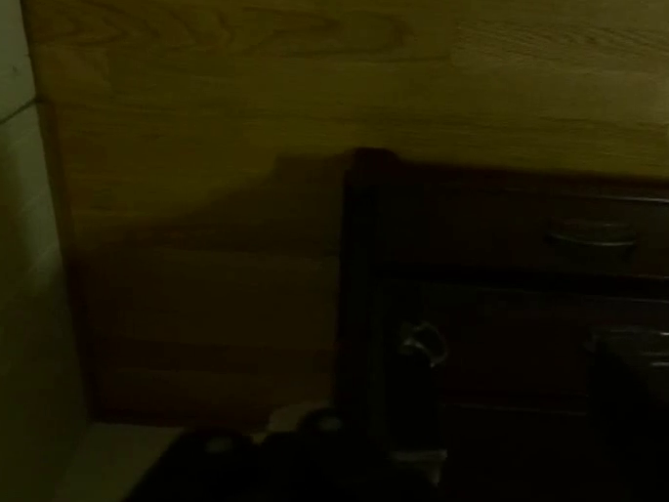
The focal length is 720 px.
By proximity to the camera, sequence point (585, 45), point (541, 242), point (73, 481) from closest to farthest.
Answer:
point (541, 242), point (585, 45), point (73, 481)

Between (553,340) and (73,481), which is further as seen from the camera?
(73,481)

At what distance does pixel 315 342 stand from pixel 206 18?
0.507m

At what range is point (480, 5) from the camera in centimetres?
88.5

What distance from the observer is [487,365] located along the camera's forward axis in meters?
0.538

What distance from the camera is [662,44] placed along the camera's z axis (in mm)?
889

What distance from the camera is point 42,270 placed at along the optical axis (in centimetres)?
104.9

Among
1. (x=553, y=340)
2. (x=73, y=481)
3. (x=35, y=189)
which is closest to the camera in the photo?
(x=553, y=340)

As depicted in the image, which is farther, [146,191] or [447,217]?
[146,191]

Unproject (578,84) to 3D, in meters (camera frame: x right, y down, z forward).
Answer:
(0.312, -0.212, 0.919)

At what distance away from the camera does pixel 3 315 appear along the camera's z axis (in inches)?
37.66

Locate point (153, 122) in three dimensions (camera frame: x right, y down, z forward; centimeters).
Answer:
(-24.4, -17.3, 98.7)

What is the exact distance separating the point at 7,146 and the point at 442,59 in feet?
1.860

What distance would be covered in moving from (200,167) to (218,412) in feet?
1.478

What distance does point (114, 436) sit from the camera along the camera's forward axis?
1.220 m

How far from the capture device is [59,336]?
1110mm

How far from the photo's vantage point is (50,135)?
100.8 centimetres

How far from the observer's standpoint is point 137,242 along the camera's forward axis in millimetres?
1078

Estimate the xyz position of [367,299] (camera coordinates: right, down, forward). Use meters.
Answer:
(0.029, 0.042, 0.613)

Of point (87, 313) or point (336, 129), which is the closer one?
point (336, 129)

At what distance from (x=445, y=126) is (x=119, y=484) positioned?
75.0cm

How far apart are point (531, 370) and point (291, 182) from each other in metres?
0.554

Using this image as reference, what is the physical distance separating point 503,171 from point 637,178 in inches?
7.19
